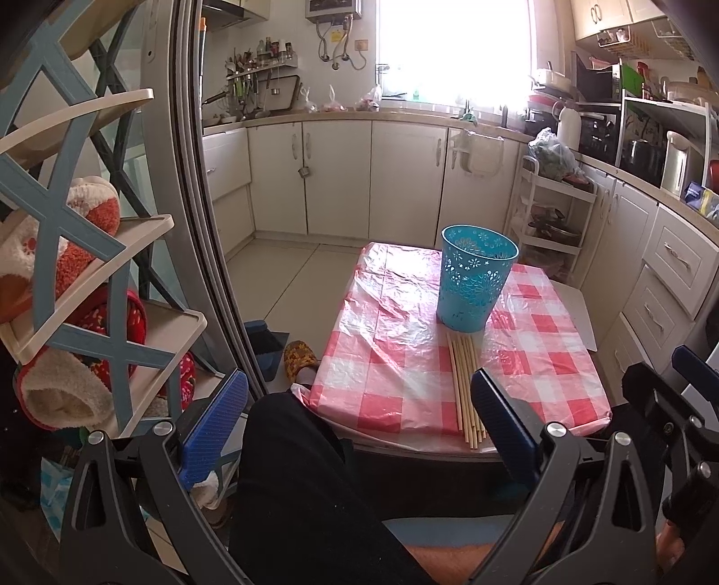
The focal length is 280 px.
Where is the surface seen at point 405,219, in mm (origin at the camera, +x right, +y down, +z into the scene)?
(254, -384, 1415)

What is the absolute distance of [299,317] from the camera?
44.47 inches

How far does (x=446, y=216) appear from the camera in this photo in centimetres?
134.2

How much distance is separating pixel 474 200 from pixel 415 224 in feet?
1.13

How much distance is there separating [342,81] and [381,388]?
187.1cm

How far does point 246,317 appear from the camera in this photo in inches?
43.99

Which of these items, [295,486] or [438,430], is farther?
[438,430]

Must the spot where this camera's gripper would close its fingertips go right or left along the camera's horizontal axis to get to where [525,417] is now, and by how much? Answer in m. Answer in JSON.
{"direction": "right", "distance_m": 0.055}

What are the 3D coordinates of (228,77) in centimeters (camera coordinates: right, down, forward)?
(-92.3, -153.5, 136.2)

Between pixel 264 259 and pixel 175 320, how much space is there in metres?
1.19

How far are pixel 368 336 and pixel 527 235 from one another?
1.00 meters

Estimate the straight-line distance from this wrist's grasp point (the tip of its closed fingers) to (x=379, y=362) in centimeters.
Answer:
28.6

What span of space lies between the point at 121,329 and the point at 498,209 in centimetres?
148.6

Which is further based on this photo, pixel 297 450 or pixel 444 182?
pixel 444 182

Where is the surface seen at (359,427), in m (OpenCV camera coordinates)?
(0.002, 0.173, 0.324)

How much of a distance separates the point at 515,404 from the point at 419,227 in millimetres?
1425

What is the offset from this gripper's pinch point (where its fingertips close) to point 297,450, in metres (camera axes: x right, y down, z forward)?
(-0.068, 0.144, 0.142)

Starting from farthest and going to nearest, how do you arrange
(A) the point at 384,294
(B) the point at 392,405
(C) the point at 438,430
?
1. (A) the point at 384,294
2. (B) the point at 392,405
3. (C) the point at 438,430

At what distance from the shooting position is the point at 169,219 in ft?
0.87

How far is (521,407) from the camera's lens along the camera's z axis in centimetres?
7.6

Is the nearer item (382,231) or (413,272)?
(413,272)

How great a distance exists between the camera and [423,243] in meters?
1.47

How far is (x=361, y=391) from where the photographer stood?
362 mm

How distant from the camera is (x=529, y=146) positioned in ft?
3.04

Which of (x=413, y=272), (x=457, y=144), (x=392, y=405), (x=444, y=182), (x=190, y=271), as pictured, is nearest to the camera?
(x=392, y=405)

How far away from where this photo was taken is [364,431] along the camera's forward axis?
0.32m

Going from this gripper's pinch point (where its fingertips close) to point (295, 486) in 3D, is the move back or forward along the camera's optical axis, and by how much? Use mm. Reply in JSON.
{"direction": "forward", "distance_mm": 100}
